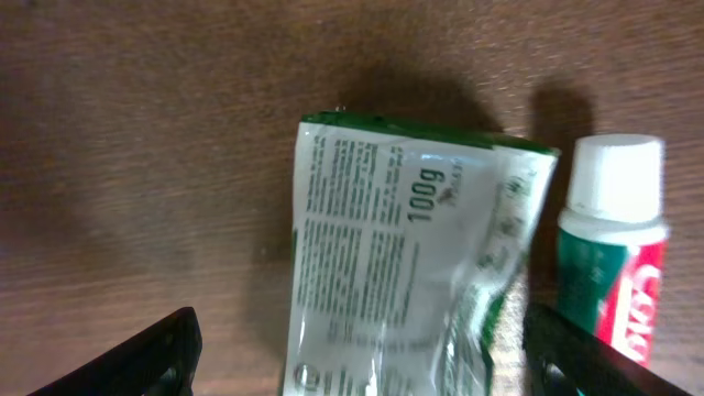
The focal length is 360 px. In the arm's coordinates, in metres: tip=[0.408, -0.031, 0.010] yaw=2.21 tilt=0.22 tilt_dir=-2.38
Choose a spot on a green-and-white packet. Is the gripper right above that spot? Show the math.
Green-and-white packet: at (419, 196)
Spot straight below the gripper: (348, 327)
Gap right in the image: about 0.015 m
Gap up in the image: about 0.039 m
Image right, in the arm's axes = (cos(yaw), sin(yaw)) = (cos(2.21), sin(2.21)) = (-0.597, 0.803)
Image up, in the arm's axes = (-sin(yaw), cos(yaw)) = (-0.803, -0.597)
Move = gap right * image right + gap up * image up = 0.015 * (-0.597, 0.803) + 0.039 * (-0.803, -0.597) = (-0.040, -0.011) m
Target = tip + move = (0.408, -0.031) + (-0.040, -0.011) = (0.368, -0.042) m
Distance to move = sqrt((-0.040)^2 + (-0.011)^2) = 0.041 m
Lined up (within 0.02 m)? 0.041 >= 0.02, so no
